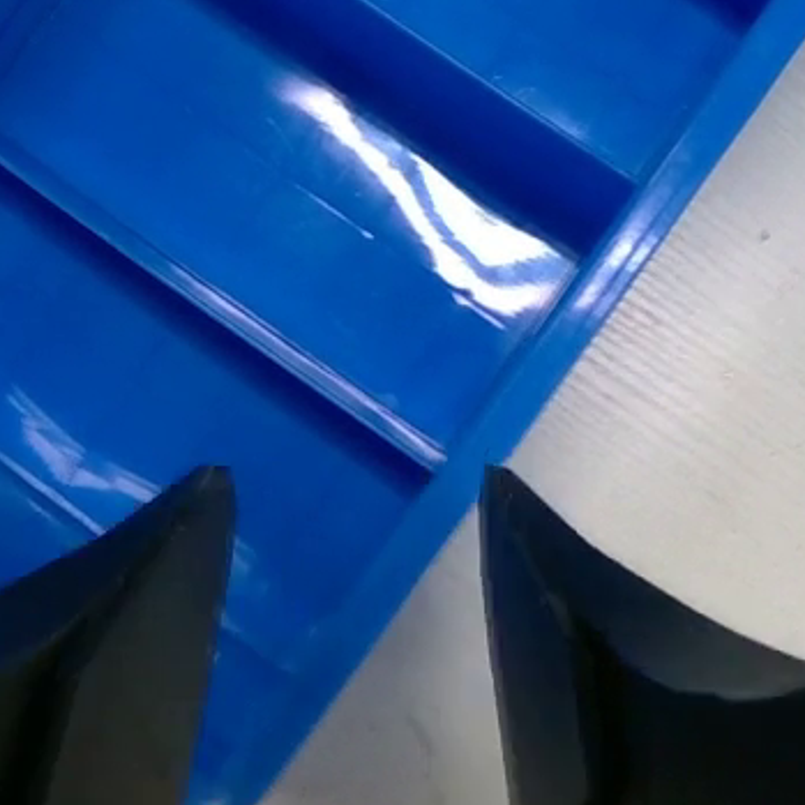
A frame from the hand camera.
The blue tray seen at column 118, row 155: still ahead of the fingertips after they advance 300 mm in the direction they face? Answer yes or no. No
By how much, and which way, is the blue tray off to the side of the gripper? Left: 79 mm
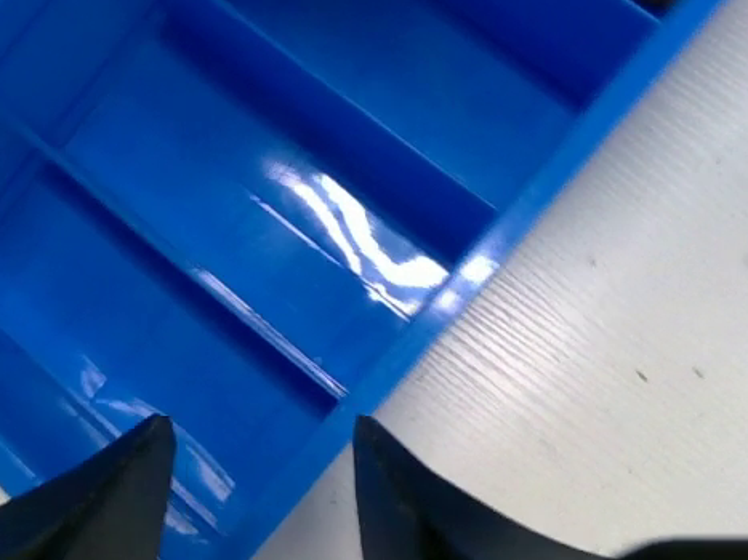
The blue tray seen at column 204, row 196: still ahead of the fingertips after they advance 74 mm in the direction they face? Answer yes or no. Yes
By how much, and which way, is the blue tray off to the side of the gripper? Left: 33 mm
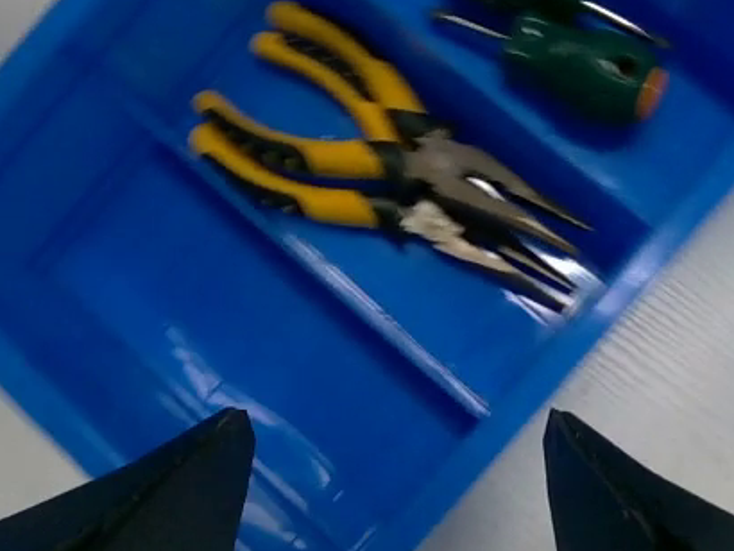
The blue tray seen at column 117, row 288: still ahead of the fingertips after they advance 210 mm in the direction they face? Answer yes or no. No
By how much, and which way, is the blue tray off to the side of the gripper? Left: 126 mm
